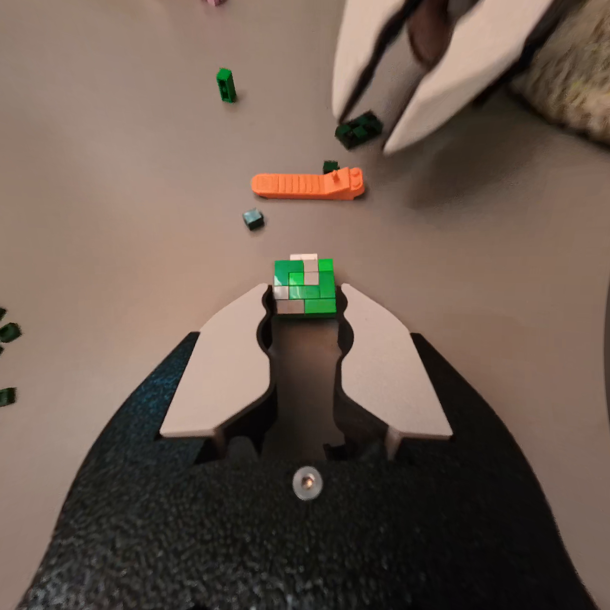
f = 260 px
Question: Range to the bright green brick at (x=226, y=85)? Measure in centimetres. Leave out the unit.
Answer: 18.3

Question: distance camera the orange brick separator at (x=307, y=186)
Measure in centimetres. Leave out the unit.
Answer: 16.9

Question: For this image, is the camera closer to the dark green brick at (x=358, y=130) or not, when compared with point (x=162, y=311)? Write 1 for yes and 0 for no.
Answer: 0

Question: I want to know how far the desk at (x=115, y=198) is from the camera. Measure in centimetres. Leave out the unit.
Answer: 16.6

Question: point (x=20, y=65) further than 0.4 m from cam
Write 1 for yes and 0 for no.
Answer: 0

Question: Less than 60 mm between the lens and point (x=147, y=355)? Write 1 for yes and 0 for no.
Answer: 0

